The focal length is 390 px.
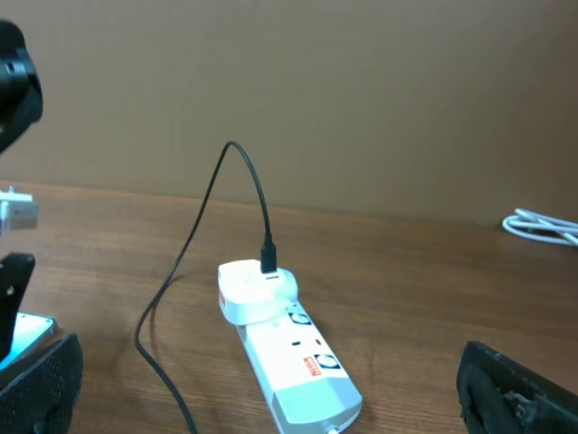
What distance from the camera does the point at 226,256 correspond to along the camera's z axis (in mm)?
496

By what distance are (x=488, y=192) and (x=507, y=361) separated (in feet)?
1.988

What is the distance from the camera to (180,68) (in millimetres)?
569

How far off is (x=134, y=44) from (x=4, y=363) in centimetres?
45.0

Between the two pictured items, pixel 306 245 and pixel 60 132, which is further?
pixel 60 132

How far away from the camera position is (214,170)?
0.631 m

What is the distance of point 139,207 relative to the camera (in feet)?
1.973

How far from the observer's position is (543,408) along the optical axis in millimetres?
69

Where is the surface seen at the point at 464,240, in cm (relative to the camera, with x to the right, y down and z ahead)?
(25.9, 3.5, 59.0)

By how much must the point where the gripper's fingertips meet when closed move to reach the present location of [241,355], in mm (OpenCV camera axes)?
(-38, 88, 252)

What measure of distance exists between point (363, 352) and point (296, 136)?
350 millimetres

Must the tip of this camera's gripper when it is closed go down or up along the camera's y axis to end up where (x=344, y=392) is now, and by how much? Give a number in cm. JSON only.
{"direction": "down", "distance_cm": 9.6}

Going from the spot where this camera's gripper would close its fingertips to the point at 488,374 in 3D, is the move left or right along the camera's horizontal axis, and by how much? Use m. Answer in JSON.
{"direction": "right", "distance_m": 0.047}

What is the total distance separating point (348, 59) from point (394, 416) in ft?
1.469

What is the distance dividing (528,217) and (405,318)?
0.342 metres

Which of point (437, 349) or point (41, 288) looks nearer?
point (437, 349)

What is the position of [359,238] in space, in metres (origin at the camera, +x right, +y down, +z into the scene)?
(0.101, 0.030, 0.571)

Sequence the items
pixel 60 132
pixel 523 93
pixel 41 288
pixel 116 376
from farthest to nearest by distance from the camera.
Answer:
pixel 60 132
pixel 523 93
pixel 41 288
pixel 116 376

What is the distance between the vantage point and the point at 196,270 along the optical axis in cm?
45.9

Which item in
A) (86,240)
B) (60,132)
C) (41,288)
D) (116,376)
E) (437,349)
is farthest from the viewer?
(60,132)

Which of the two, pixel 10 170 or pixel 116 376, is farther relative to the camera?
pixel 10 170

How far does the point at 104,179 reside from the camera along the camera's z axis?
2.151ft

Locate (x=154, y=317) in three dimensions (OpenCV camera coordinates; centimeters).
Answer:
(-13.3, 10.0, 38.0)

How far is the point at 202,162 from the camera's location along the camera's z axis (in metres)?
0.631

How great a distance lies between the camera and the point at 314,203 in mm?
649

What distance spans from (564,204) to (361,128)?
0.339 meters

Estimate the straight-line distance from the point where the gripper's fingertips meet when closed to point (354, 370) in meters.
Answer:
0.273
